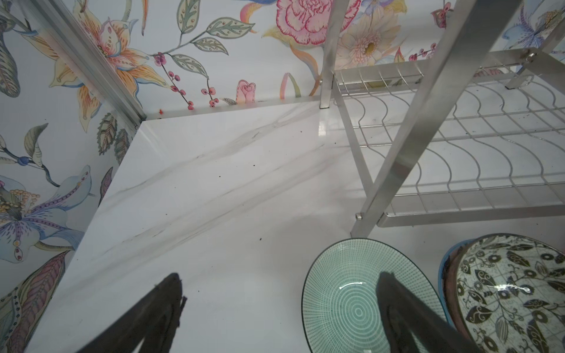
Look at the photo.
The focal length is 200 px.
Q: I'm wondering how far the spot at column 84, row 171 is from the spot at column 273, row 244. Answer in centimetres.
A: 39.0 centimeters
Q: What's the range from the camera to the spot at column 273, row 244 (centimetres)?
A: 27.6 centimeters
Q: The spot at column 328, row 303 is how far from the camera (centimetres)?
A: 20.7 centimeters
Q: need distance the spot at column 352, row 204 to the spot at column 221, row 299
Answer in centimetres.
A: 21.5 centimeters
Q: Using depth, how far is the spot at column 328, row 303 from the spot at column 143, row 277 (centimetres)?
A: 24.3 centimeters
Q: What's the distance to the spot at column 143, row 277 from the camera position (centimetres)?
A: 26.7 centimeters
